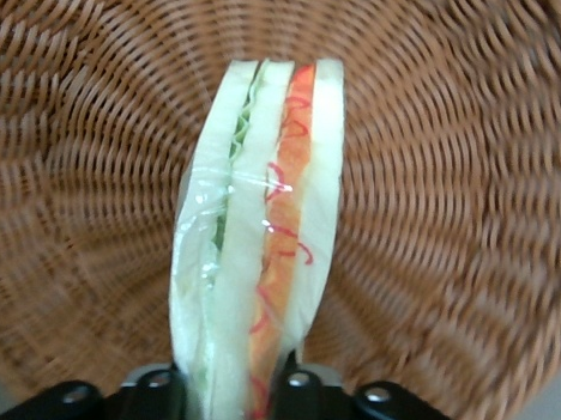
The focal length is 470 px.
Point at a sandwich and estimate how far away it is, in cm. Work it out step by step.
Position in the image: (261, 250)
Opposite edges: (172, 258), (327, 276)
Apparent size = √((327 − 172)² + (276 − 258)²) = 156 px
Physical size ≈ 4.7 cm
Depth = focal length × physical size ÷ apparent size = 470 × 4.7 ÷ 156 = 14.2 cm
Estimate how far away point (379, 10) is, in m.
0.21
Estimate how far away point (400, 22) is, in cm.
21.3
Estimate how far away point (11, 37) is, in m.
0.20
